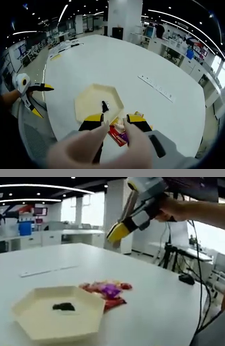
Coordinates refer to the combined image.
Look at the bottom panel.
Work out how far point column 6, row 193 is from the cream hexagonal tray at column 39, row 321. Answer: 6.45 m or so.
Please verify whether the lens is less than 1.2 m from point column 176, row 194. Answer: Yes
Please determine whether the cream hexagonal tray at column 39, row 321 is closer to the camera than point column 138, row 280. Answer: Yes
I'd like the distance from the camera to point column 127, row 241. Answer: That's 4.53 m.
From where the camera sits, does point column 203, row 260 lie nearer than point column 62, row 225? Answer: Yes
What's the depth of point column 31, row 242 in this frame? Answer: Estimated at 2.08 m.
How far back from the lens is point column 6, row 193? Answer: It's 4.22 m away.
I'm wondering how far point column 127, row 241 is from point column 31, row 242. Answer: That's roughly 3.05 m.
